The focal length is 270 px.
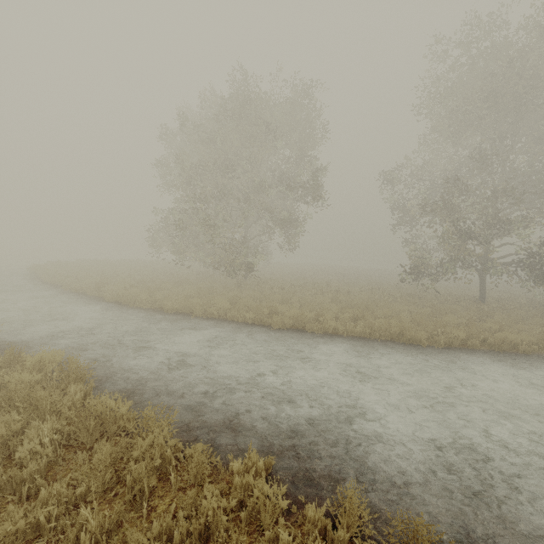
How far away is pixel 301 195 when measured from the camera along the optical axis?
16.7 metres

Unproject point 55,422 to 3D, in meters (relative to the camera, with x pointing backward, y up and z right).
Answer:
(-4.23, -2.34, -3.37)

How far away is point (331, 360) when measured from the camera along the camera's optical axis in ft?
28.3

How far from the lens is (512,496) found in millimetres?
4055

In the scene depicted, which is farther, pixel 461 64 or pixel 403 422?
pixel 461 64

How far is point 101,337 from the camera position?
916 cm

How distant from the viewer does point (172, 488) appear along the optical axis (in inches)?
145

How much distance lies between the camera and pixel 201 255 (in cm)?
1953

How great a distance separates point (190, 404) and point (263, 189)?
14.0 meters

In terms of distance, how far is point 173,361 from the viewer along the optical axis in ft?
25.4

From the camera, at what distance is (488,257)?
739 inches

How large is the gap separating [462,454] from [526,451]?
4.47ft

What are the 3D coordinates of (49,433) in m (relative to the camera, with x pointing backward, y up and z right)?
(-4.11, -2.44, -3.35)

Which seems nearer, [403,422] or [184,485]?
[184,485]

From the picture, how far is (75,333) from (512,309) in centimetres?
2122

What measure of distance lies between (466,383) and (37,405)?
32.7ft

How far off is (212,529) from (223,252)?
16210 millimetres

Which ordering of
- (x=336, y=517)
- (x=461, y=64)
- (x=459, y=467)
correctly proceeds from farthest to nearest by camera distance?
(x=461, y=64)
(x=459, y=467)
(x=336, y=517)

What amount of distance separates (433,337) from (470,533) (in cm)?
813

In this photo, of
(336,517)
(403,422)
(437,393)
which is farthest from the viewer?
(437,393)

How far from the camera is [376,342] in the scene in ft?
34.5

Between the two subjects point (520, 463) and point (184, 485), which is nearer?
point (184, 485)

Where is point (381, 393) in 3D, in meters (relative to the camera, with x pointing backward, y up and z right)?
(-6.84, -3.07, 2.75)
